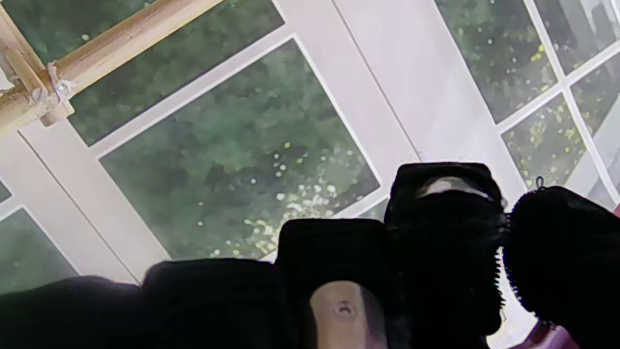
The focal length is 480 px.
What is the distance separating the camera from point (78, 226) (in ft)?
1.584

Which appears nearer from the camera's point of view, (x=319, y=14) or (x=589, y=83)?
(x=319, y=14)

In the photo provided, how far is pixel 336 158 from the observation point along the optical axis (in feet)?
1.659

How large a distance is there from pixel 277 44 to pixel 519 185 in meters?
0.317

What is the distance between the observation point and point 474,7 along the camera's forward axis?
49.6 cm

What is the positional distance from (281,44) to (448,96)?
185 mm

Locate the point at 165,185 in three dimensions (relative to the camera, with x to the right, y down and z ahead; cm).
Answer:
(-14.3, 1.1, 48.5)

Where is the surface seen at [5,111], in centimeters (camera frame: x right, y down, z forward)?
(-12.9, -2.7, 21.0)

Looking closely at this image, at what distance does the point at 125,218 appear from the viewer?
48.7 centimetres

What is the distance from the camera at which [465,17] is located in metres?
0.497

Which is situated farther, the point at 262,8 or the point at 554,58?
the point at 554,58

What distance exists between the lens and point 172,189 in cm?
48.7

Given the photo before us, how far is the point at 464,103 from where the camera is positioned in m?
0.515

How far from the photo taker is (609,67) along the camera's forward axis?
533mm

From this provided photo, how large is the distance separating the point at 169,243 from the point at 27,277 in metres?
0.143

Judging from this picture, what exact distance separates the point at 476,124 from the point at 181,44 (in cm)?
31.7

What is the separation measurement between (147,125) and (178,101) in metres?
0.038

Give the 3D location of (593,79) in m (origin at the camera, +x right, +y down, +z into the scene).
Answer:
(0.323, -0.108, 0.533)

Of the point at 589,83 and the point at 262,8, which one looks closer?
the point at 262,8

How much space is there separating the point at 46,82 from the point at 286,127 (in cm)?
29.0

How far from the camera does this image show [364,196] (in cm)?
51.5
